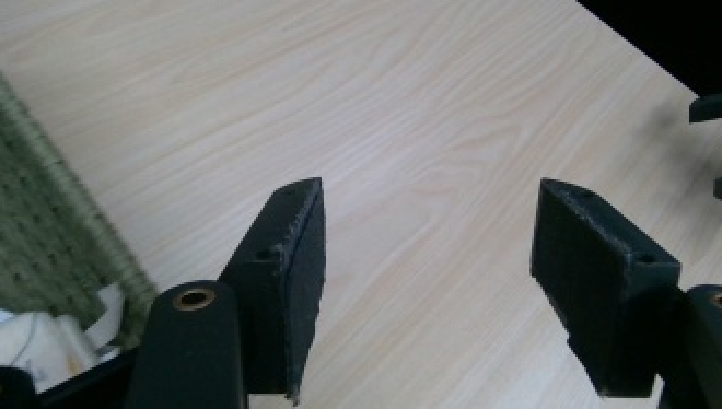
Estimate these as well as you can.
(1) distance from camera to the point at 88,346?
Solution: 22.9 centimeters
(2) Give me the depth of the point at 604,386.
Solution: 7.4 centimeters
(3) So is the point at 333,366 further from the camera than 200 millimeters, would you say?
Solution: Yes
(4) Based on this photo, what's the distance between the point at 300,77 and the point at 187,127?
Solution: 9.3 centimeters
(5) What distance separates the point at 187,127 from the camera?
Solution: 31.9 centimeters
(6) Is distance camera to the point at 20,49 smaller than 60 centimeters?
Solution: Yes
